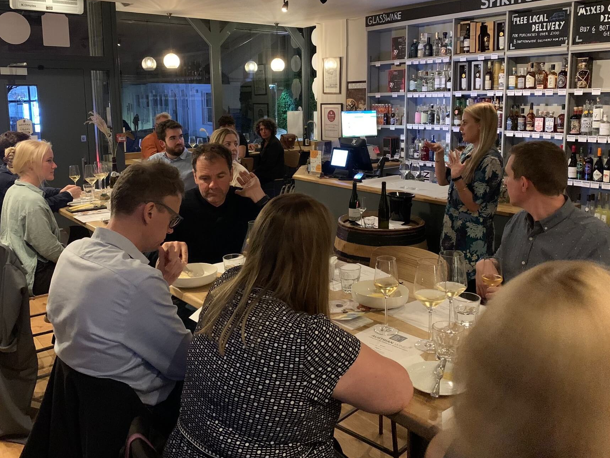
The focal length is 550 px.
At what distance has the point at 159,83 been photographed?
9871 mm

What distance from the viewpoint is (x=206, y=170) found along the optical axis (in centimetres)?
316

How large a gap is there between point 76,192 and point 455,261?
3.65 meters

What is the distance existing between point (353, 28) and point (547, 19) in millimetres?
3338

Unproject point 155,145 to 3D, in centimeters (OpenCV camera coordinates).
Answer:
(-192, -107, 703)

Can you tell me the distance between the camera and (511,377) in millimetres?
810

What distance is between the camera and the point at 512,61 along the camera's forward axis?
6.35 m

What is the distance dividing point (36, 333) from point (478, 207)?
137 inches

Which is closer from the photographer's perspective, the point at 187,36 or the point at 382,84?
the point at 382,84

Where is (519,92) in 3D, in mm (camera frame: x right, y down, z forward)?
(2358, -1497, 6146)

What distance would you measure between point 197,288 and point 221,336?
3.90 feet

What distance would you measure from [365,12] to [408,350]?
7.27 m

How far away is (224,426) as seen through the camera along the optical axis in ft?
4.47

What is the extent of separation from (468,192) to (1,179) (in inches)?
142

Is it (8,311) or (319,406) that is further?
(8,311)

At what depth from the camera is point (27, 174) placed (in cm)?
377

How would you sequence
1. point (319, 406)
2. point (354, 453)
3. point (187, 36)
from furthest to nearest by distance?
1. point (187, 36)
2. point (354, 453)
3. point (319, 406)

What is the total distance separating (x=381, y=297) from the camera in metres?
2.18

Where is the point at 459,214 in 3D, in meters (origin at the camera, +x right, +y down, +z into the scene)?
(1.09, -0.10, 3.95)

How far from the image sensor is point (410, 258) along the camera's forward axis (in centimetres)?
278

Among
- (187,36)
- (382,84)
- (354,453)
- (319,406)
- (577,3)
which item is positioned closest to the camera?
(319,406)

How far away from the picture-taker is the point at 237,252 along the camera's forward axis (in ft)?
10.8

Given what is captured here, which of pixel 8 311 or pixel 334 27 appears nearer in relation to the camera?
pixel 8 311
